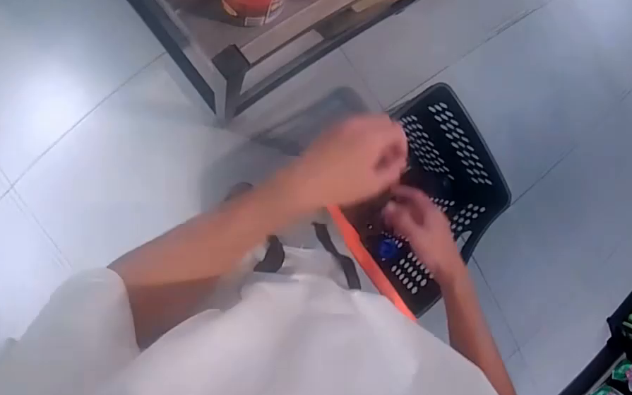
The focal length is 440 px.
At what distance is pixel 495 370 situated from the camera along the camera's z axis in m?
0.450

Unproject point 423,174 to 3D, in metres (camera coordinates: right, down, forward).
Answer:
(0.353, -0.081, 1.415)

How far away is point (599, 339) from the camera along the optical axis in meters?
1.841

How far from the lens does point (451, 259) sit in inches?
20.57

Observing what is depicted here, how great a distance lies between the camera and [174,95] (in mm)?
1342

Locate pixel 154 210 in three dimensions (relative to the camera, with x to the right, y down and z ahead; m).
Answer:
(-0.529, 0.034, 1.372)

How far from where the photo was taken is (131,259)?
1.233 ft

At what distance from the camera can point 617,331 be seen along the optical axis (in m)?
1.770

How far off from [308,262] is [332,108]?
3.476ft

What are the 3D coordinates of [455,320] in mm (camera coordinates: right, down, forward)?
(169, 143, 493)

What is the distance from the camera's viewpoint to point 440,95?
1077mm

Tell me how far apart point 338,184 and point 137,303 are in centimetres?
22.4

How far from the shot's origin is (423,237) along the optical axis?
0.534m

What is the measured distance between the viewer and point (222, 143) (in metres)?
1.403
